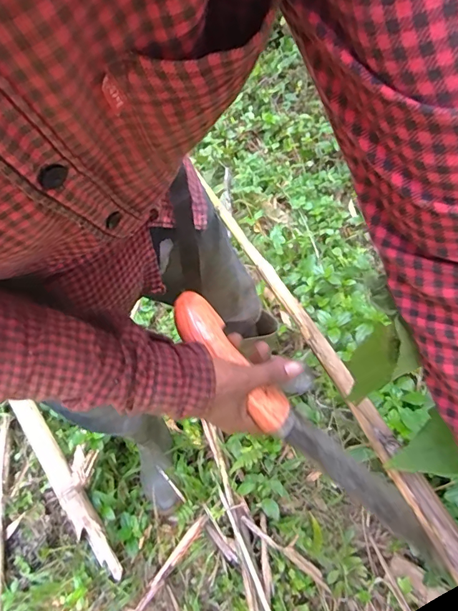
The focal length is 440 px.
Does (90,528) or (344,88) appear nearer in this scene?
(344,88)

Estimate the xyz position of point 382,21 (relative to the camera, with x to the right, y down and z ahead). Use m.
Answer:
(0.048, -0.088, 0.137)

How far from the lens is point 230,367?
37.8 centimetres

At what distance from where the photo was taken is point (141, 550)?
892 mm

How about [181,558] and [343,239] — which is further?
[343,239]

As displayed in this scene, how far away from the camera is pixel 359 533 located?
96.2 cm

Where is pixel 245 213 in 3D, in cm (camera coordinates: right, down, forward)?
(5.1, -28.6, 137.5)

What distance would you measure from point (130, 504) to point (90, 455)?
0.150 meters

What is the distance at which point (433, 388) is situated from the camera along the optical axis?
23.5 centimetres

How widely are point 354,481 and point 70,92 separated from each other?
0.412m

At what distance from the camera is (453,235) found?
179 mm

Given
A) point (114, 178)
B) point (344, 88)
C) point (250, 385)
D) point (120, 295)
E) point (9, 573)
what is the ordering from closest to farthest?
point (344, 88), point (114, 178), point (250, 385), point (120, 295), point (9, 573)

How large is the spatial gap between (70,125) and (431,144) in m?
0.131

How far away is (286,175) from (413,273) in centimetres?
129.0

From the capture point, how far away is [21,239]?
0.737ft

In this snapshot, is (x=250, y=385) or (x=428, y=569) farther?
(x=428, y=569)

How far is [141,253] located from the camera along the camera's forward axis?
46.5cm

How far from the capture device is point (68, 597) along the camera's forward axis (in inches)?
34.97

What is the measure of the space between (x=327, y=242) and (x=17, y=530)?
1.060 m

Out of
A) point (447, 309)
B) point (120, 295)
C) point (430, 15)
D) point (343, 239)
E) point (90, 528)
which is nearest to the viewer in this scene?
point (430, 15)

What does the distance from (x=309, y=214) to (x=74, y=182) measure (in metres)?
1.185

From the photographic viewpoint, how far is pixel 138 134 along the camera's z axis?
19.8 centimetres

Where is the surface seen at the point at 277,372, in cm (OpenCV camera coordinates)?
(4.4, 6.0, 39.4)
